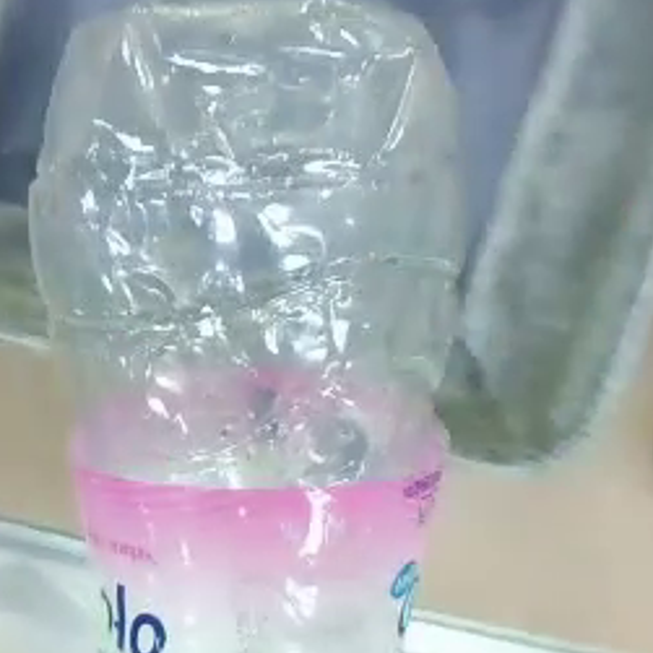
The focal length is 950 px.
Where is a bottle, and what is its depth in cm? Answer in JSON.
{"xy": [251, 232], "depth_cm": 9.5}
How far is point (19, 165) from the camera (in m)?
0.358
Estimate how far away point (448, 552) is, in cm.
42.3
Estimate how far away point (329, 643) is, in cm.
10.7
